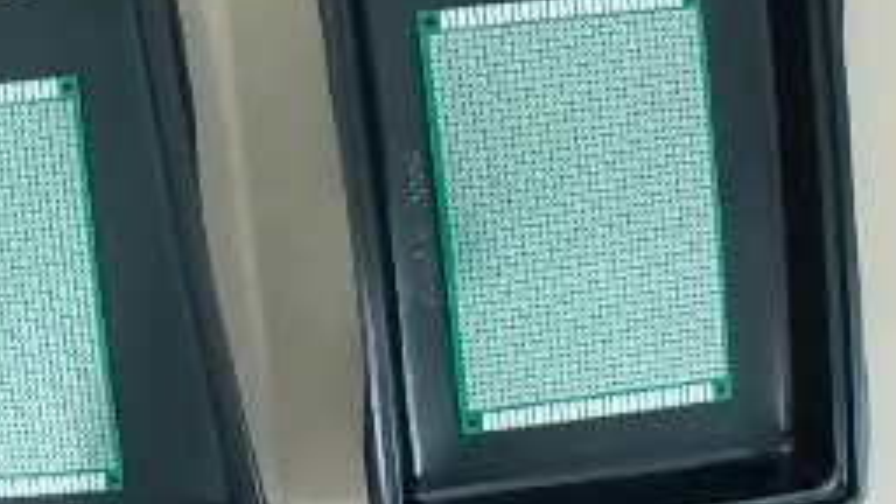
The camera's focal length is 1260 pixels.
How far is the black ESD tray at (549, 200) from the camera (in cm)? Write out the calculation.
True size: about 13.4 cm
Endpoints: (351, 222), (849, 169)
Size in the image = sqrt((849 - 351)^2 + (222 - 169)^2) = 501 px
Depth = focal length * true size / size in the image = 1260 * 13.4 / 501 = 33.7 cm
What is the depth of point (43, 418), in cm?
35.6
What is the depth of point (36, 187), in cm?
34.3
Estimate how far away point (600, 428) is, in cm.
35.8
